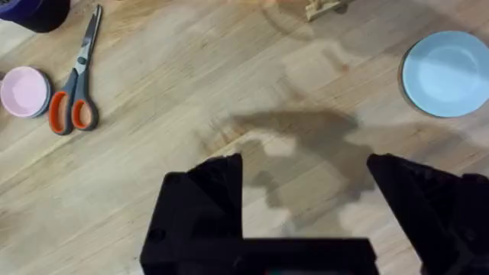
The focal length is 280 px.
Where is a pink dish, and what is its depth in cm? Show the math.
Location: (24, 91)
Edges: (26, 66), (26, 117)
Apparent span = 117 - 66 = 51 px
Physical span ≈ 8.0 cm
Distance = focal length × physical span / apparent span = 280 × 8.0 / 51 = 43.9 cm
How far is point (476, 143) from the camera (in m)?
0.368
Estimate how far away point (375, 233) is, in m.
0.382
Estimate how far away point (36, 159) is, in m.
0.448
